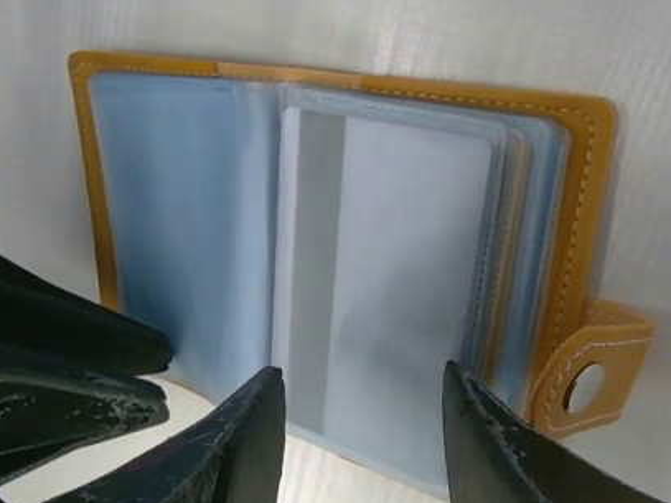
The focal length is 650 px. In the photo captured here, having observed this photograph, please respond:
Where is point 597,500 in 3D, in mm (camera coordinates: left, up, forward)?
(-31, -30, 73)

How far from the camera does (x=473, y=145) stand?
0.446 ft

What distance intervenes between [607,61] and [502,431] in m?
0.076

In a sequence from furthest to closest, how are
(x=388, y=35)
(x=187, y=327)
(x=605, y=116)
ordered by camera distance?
(x=187, y=327)
(x=388, y=35)
(x=605, y=116)

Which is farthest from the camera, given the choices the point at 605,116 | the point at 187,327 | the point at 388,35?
the point at 187,327

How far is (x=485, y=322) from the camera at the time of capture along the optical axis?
0.467 feet

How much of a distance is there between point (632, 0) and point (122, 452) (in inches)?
8.84

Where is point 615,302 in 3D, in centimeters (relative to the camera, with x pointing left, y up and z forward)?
(-6.0, -1.1, 13.4)

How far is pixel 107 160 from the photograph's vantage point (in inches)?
7.77

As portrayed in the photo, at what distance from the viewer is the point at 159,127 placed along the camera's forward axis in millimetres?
182

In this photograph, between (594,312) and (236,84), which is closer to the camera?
(594,312)

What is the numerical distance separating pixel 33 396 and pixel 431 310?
4.26 inches

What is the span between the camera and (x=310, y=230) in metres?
0.162

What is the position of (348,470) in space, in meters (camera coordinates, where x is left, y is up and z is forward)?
(-0.004, -0.064, 0.186)

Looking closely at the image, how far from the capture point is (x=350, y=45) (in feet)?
0.517

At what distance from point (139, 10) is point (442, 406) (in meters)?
0.141

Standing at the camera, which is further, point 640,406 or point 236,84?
point 236,84

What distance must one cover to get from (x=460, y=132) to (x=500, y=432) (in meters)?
0.066

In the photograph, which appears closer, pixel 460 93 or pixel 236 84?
pixel 460 93

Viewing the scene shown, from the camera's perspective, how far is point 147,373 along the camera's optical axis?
0.683ft

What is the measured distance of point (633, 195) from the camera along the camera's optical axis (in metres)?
0.128

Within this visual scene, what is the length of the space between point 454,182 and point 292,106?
0.045 m

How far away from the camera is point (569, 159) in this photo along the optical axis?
0.132 metres
